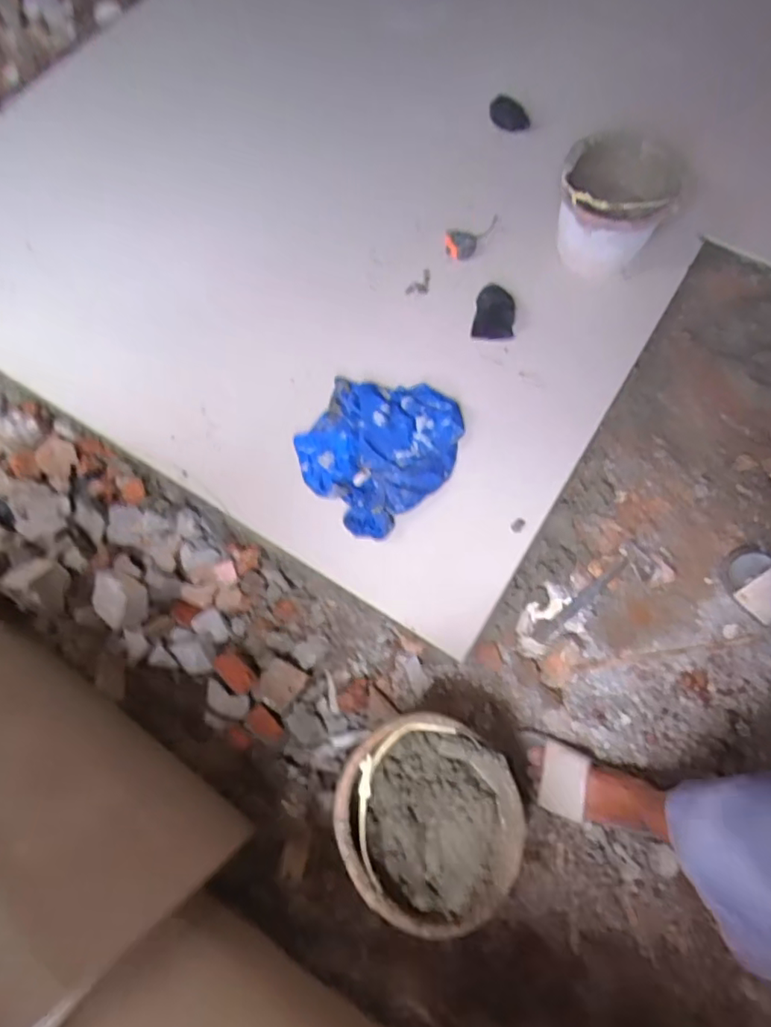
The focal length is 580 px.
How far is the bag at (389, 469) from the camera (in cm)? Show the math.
Edge pixels: (319, 497), (436, 389)
True size ≈ 32.5 cm
Size in the image = sqrt((436 - 319)^2 + (497 - 389)^2) = 159 px
Depth = focal length * true size / size in the image = 580 * 32.5 / 159 = 118.6 cm
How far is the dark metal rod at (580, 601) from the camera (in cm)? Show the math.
Edge pixels: (531, 636), (628, 562)
True size ≈ 23.6 cm
Size in the image = sqrt((628 - 531)^2 + (636 - 562)^2) = 122 px
Depth = focal length * true size / size in the image = 580 * 23.6 / 122 = 112.2 cm
